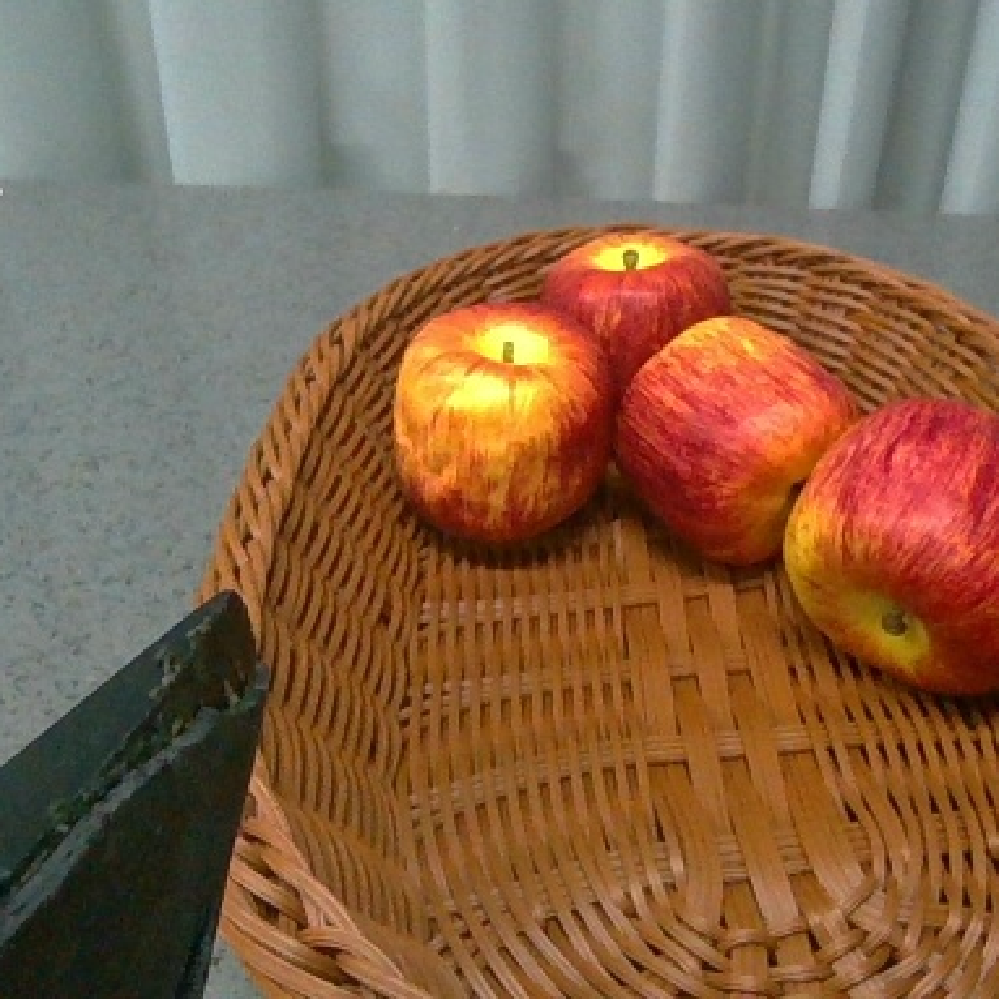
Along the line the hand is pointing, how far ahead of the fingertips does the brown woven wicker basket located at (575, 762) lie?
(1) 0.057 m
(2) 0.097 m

2

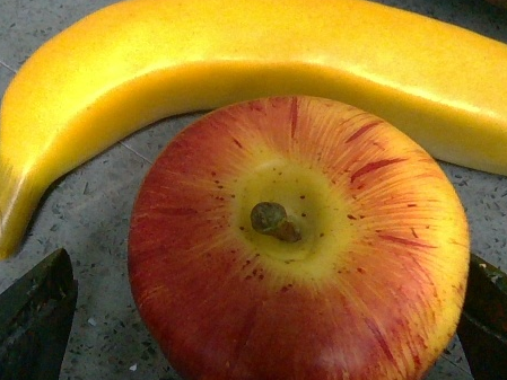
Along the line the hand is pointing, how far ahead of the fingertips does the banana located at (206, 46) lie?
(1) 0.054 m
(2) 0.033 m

1

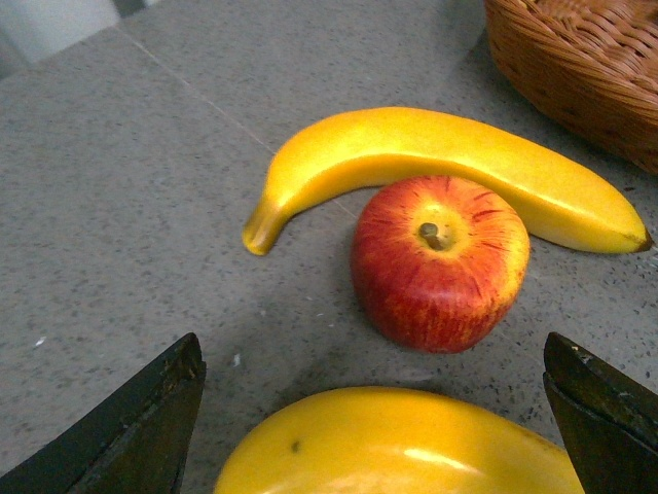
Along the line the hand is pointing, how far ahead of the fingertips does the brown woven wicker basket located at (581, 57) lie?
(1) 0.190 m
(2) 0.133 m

2

